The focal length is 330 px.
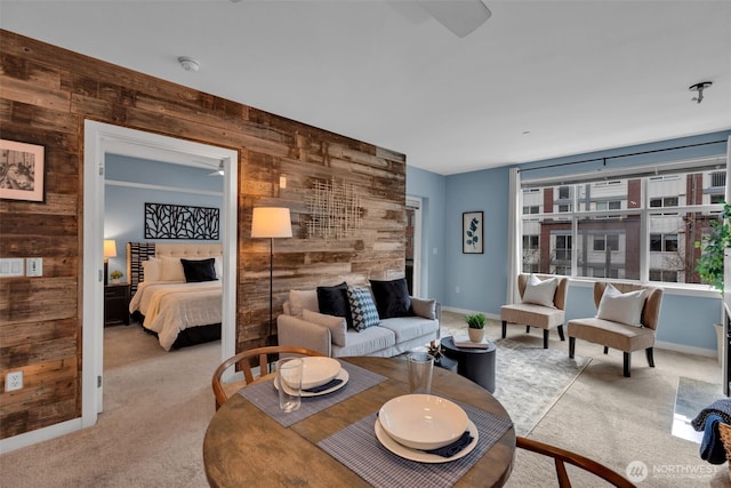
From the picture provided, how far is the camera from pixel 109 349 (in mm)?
3916

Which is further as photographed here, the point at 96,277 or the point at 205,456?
the point at 96,277

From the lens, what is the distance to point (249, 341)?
126 inches

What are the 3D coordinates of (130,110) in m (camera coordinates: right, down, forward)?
(-1.76, -1.00, 2.51)

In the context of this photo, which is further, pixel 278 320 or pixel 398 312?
pixel 398 312

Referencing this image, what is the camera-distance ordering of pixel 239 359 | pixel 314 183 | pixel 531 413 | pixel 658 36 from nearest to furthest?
pixel 239 359 → pixel 658 36 → pixel 531 413 → pixel 314 183

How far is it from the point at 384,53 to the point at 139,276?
510 cm

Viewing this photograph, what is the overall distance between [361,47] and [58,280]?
2.54 meters

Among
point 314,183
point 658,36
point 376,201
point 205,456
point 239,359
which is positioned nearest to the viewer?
point 205,456

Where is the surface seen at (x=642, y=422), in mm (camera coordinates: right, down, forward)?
(2019, 1299, 2441)

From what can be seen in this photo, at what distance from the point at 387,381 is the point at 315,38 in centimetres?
205

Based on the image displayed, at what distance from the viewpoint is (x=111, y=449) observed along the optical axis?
2.07m

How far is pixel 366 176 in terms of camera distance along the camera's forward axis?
14.3 ft

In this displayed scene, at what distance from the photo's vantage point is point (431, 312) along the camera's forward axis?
3.86m

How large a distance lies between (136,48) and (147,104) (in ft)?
1.47

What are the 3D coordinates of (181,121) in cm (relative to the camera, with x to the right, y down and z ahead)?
(-152, -101, 276)

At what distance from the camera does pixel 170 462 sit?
1969mm

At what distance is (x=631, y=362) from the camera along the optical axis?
358 cm

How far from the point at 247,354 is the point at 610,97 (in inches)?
139

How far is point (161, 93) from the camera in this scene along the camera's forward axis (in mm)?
2654

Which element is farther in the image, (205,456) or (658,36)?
(658,36)

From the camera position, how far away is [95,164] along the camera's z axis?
2.35 m

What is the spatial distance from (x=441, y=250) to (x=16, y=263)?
5506 mm
